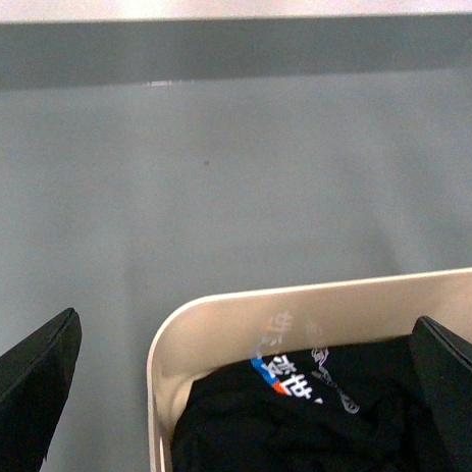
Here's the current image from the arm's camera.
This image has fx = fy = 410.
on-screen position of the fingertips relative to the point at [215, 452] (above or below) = above
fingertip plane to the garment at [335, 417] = 0.21 m
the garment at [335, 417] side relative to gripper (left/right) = right
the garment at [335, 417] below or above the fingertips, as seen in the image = below
